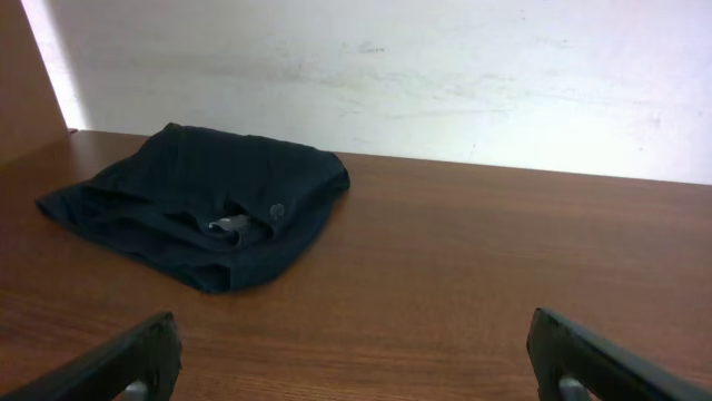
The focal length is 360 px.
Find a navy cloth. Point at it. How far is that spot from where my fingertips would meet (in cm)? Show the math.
Where the fingertips would meet: at (353, 329), depth ≈ 9.5 cm
Navy cloth: at (204, 176), depth ≈ 44.7 cm
Forward = object depth - fingertip depth = 44.7 - 9.5 = 35.2 cm
Right of the fingertips ≈ -18.8 cm
Down from the fingertips ≈ -6.5 cm
Straight-line distance = √(forward² + right² + down²) = √(35.2² + (-18.8)² + (-6.5)²) = 40.4 cm
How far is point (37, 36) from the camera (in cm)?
55.3
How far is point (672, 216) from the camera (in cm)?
50.4
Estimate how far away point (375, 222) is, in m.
0.45
